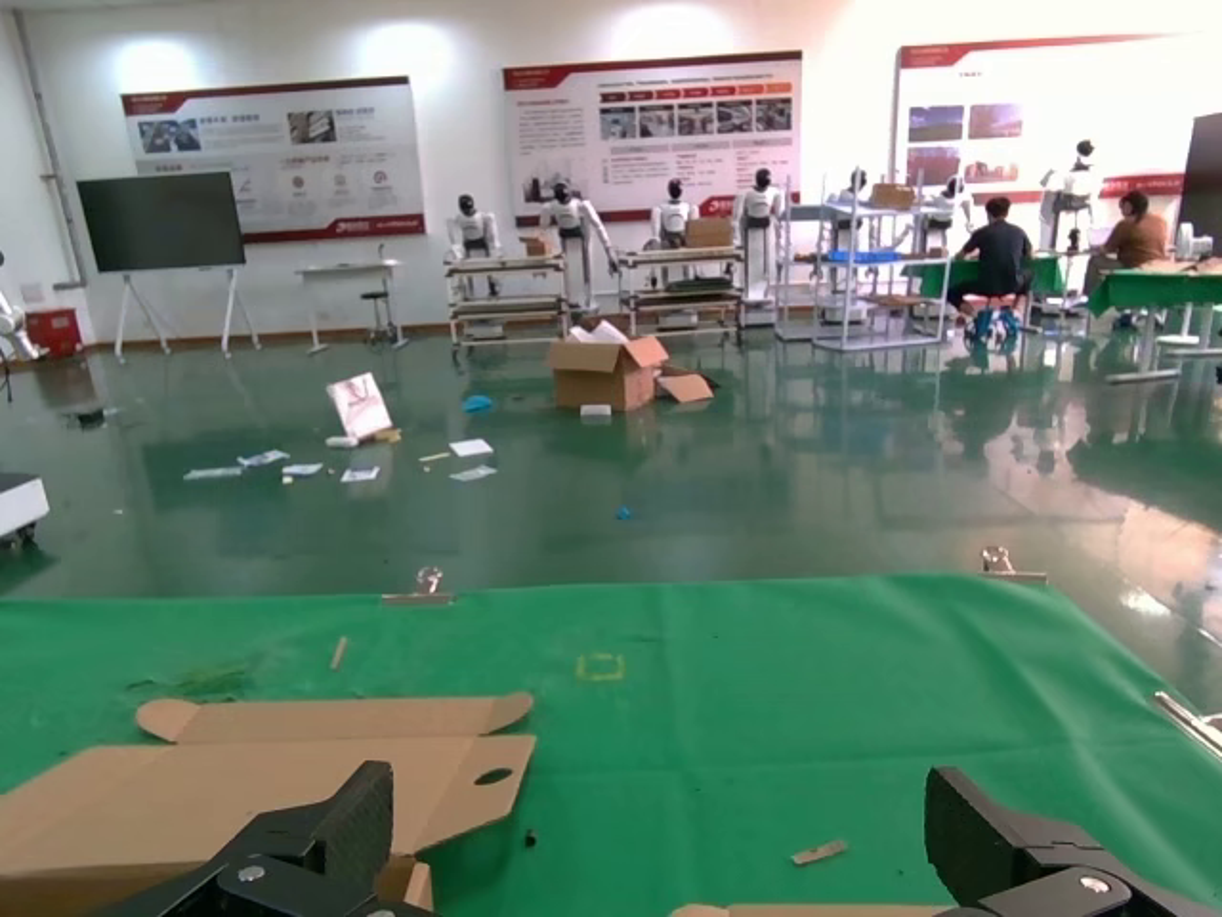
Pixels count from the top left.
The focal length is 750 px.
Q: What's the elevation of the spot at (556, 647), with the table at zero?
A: ~0.0 cm.
